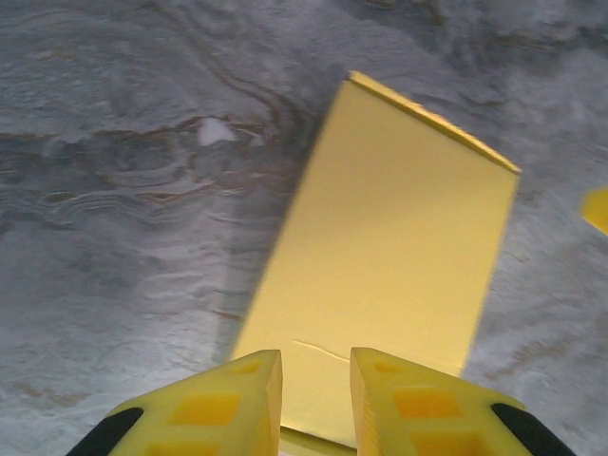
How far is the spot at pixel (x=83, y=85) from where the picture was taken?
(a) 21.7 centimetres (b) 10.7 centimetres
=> a
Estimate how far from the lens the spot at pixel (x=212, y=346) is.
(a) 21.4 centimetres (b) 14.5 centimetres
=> a
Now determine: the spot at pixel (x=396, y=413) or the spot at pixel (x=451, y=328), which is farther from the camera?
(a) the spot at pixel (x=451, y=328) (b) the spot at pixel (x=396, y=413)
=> a
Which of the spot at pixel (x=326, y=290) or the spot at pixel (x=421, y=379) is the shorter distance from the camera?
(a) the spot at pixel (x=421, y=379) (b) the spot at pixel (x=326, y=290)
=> a
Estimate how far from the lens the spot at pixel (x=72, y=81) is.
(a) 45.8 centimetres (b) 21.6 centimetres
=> b
